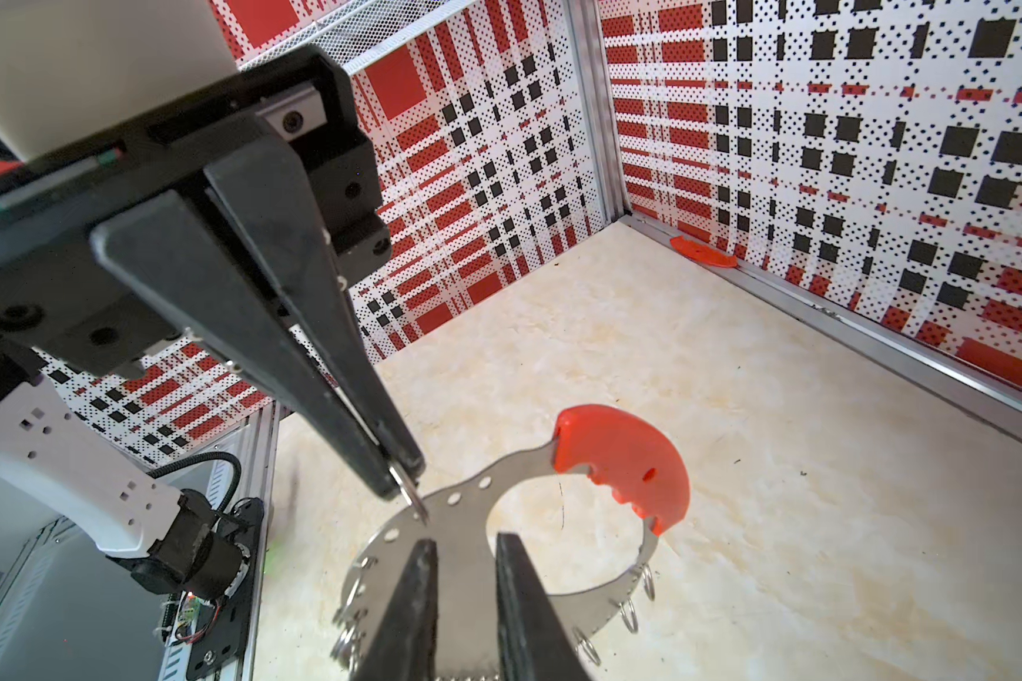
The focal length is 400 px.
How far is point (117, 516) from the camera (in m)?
0.38
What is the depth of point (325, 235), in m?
0.10
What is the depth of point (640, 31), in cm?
52.6
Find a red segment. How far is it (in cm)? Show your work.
Location: (393, 74)
Edge pixels: (375, 92), (417, 73)
Apparent size = sqrt((417 - 375)**2 + (92 - 73)**2) = 46 px
Actual size ~ 6.6 cm
Depth = focal length * actual size / apparent size = 400 * 6.6 / 46 = 57.4 cm
